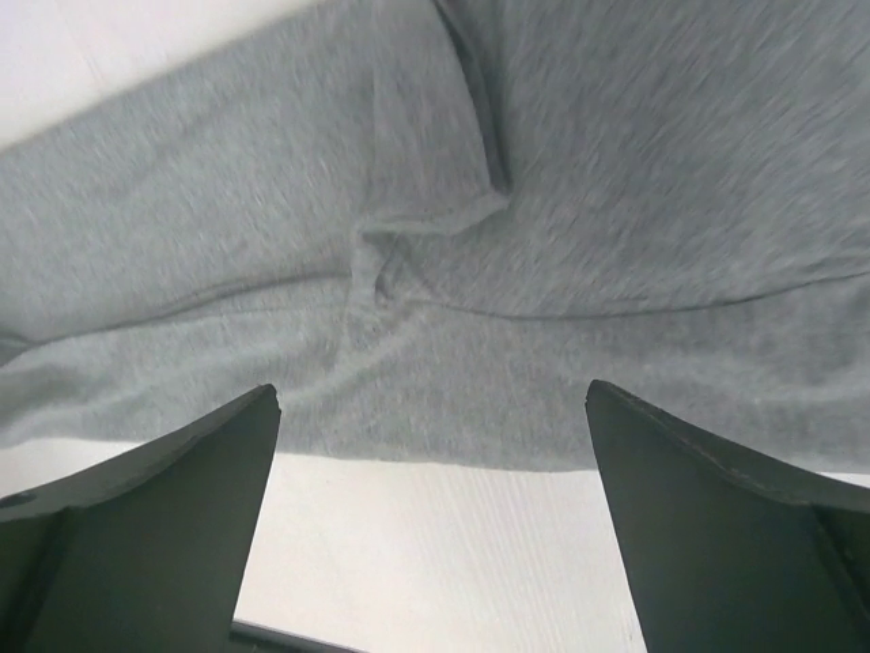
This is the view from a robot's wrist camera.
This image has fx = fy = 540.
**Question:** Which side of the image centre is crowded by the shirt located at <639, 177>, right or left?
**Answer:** right

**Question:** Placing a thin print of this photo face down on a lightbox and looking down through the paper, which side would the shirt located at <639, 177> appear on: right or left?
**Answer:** left

